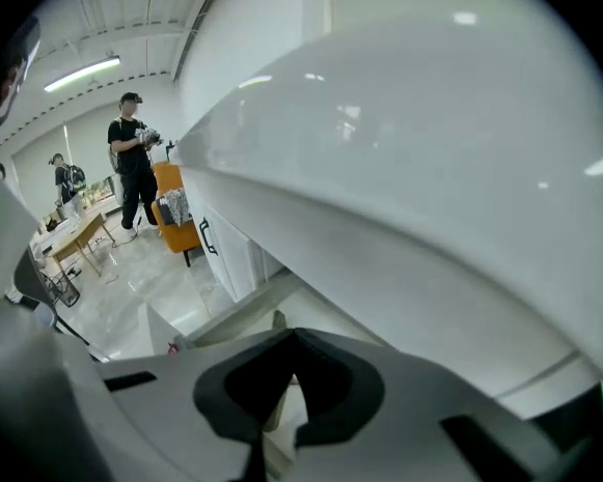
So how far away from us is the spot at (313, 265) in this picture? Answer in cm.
Approx. 12.3 cm
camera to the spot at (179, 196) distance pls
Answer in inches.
Approx. 30.9 in
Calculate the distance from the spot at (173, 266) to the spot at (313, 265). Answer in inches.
Approx. 53.5 in
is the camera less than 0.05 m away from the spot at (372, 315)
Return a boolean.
False
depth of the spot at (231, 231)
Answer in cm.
Approx. 25.1 cm
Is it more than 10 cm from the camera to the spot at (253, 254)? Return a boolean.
True
